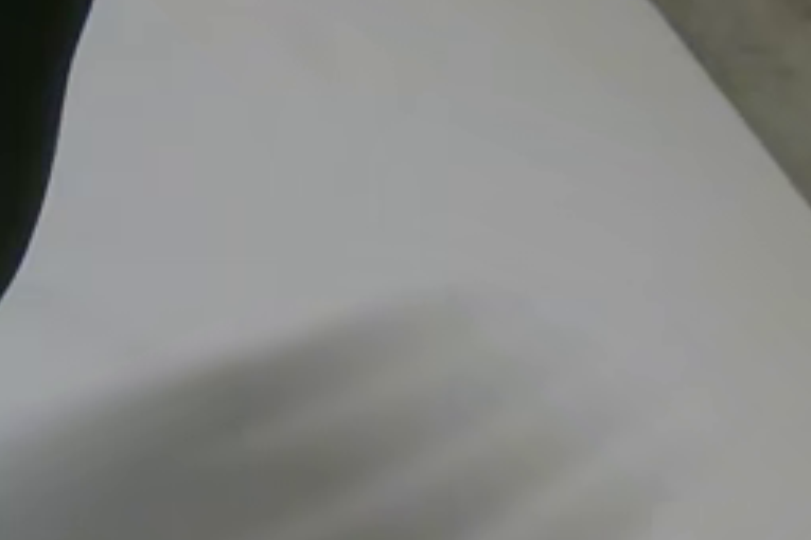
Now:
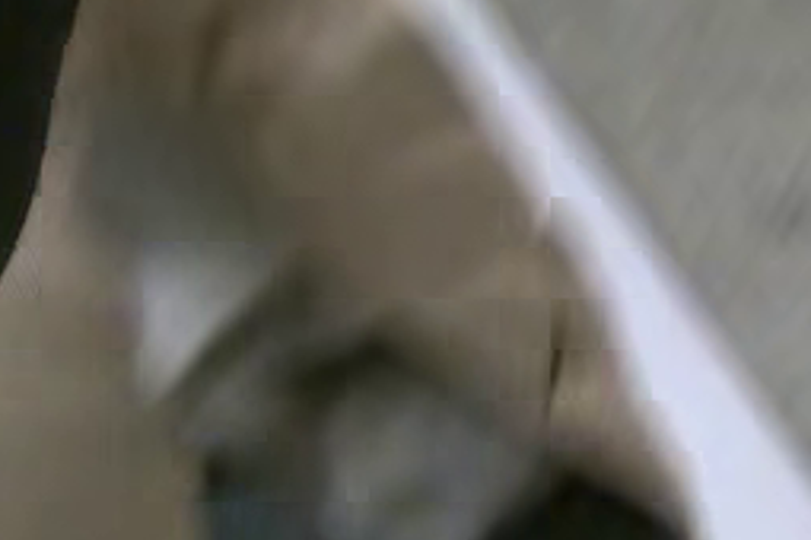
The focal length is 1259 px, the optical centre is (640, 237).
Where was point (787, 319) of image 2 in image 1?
out of view
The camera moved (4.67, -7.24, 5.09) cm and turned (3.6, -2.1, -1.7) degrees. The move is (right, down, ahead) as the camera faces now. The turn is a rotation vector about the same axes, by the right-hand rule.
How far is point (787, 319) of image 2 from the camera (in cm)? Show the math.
Same point in image 1: out of view, so can't triangulate
Estimated depth ≈ 63.3 cm
